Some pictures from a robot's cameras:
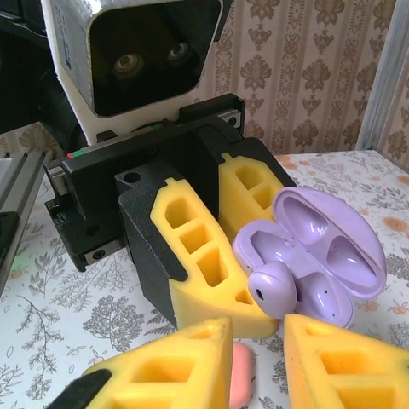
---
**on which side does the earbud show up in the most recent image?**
right

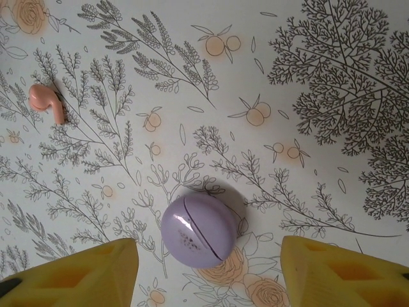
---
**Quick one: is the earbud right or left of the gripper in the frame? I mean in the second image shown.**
left

